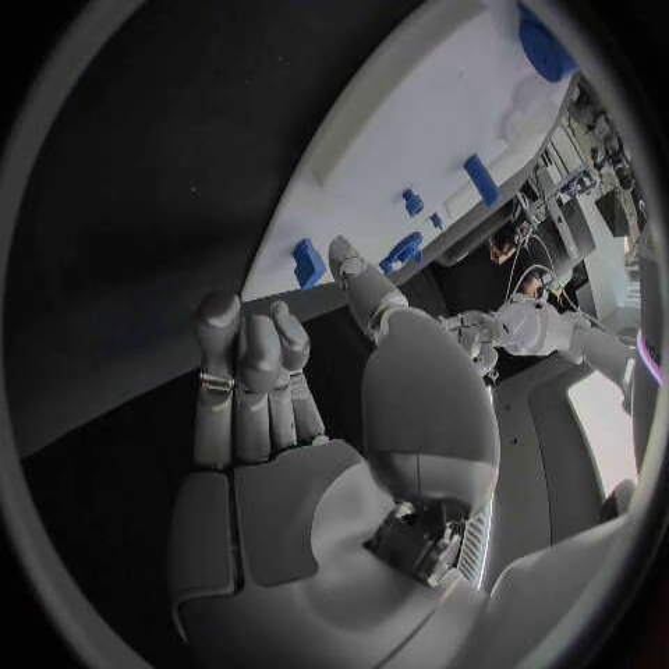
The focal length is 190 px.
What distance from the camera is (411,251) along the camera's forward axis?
26.2 centimetres

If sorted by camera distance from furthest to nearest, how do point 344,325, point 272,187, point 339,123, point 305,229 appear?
point 344,325 > point 305,229 > point 272,187 > point 339,123

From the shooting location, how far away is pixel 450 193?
6.95 inches

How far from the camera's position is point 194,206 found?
7.0cm

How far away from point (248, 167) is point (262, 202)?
2.3cm

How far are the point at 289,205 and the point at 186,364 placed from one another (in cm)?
22.8

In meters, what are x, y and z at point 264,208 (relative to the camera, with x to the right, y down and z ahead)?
(-0.039, -0.060, 0.099)

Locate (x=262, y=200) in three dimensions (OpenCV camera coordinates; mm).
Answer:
(-39, -62, 94)

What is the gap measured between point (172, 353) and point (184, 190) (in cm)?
17.0

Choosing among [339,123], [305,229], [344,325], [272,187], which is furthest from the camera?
[344,325]

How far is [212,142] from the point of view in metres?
0.05

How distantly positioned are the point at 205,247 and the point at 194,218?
22 mm

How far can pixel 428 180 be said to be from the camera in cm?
12.3

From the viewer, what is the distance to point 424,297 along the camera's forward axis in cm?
211.1

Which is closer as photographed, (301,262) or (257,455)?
(257,455)

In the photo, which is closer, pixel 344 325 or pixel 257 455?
pixel 257 455

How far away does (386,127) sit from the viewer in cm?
6.4

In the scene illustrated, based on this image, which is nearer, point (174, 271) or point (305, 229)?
point (174, 271)

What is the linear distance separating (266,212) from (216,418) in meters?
0.10

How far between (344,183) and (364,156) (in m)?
0.02

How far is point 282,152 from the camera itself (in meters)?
0.07

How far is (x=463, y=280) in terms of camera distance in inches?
103.67

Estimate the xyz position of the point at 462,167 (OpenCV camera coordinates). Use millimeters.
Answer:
(122, -123, 122)
